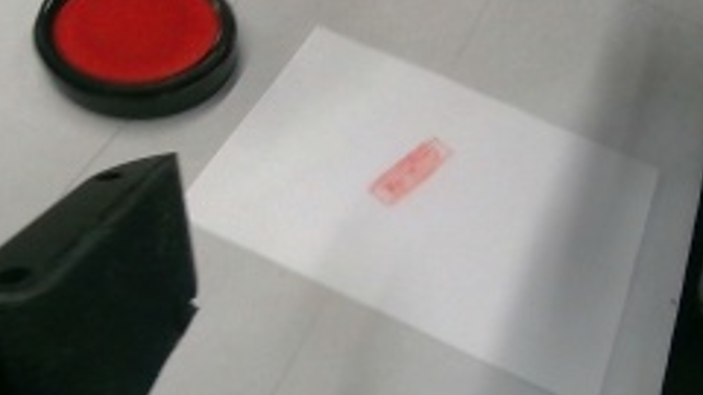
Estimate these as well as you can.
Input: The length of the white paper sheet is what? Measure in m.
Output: 0.147 meters.
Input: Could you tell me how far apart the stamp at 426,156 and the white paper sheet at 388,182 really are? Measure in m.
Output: 0.019 meters.
